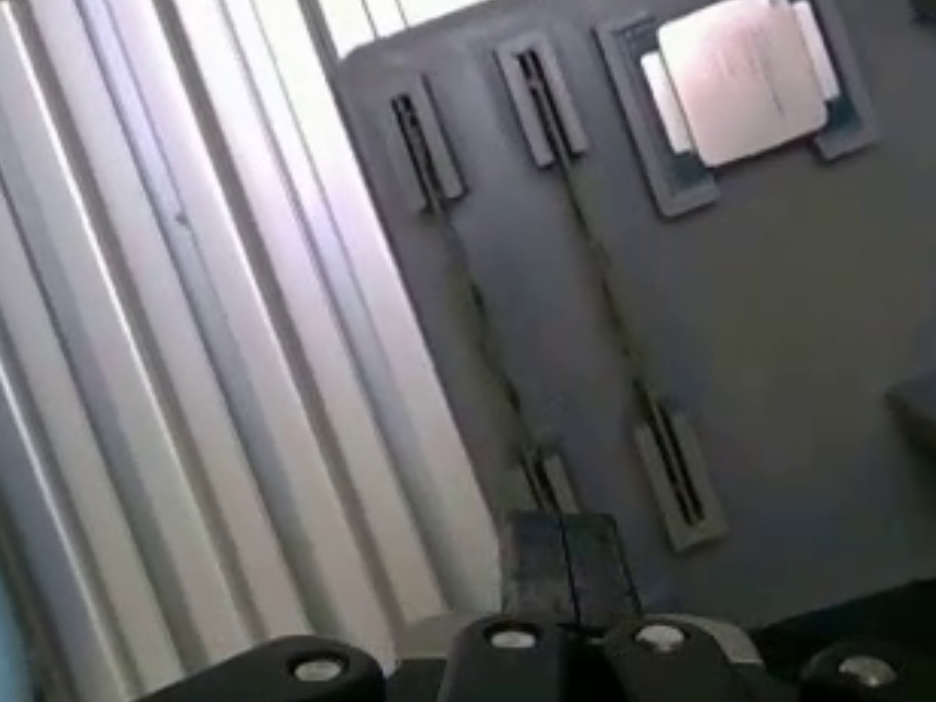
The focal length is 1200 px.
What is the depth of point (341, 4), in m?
0.351
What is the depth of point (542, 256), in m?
0.343
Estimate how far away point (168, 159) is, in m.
0.354
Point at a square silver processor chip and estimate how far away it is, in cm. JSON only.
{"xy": [746, 83], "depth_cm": 32.8}
